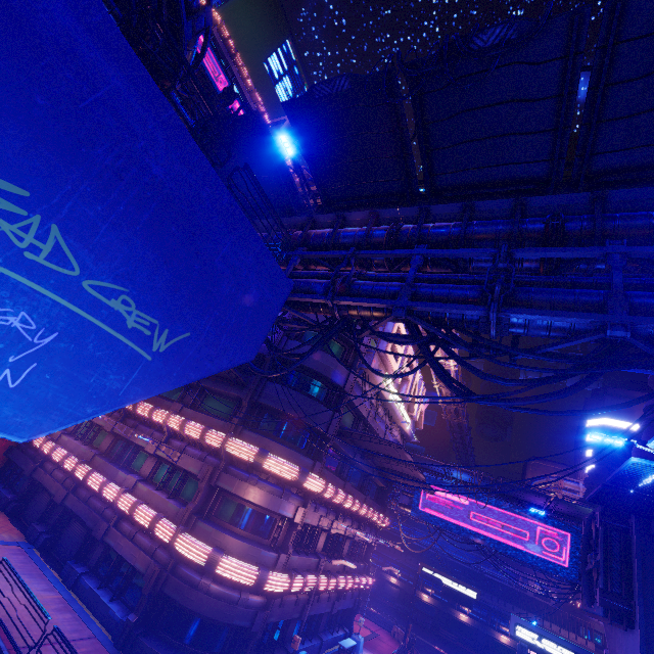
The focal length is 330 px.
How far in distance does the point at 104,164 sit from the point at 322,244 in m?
8.94

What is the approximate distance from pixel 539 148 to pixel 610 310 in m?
5.22

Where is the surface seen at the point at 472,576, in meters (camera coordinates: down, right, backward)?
(35.70, 20.80, -46.72)

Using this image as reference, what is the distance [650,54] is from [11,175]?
1247 centimetres

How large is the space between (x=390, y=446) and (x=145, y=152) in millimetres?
18005

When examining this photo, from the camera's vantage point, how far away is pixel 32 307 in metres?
4.86

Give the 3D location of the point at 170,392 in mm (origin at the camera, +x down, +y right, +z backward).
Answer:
(4702, -11190, -23328)

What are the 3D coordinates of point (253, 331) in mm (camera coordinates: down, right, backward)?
(125, -1992, -8914)

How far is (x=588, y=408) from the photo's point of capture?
55.7 meters

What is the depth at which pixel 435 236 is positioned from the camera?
37.1ft

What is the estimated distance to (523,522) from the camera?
29.9m

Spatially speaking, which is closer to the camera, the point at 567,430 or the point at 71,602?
the point at 71,602

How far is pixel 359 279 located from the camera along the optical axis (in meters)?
12.6

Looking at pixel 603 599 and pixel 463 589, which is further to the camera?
pixel 463 589

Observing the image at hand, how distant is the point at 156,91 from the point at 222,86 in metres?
43.7

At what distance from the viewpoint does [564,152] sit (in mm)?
9336

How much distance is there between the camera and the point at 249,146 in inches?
525

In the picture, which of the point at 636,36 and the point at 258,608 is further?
the point at 258,608

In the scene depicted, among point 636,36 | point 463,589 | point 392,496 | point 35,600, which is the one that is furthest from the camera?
point 392,496

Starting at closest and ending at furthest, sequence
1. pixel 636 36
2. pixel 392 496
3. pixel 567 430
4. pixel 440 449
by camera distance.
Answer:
pixel 636 36 < pixel 392 496 < pixel 440 449 < pixel 567 430

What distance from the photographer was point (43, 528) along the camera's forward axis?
64.7ft

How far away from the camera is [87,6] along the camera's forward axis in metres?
5.05

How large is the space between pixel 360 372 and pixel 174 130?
1771 cm
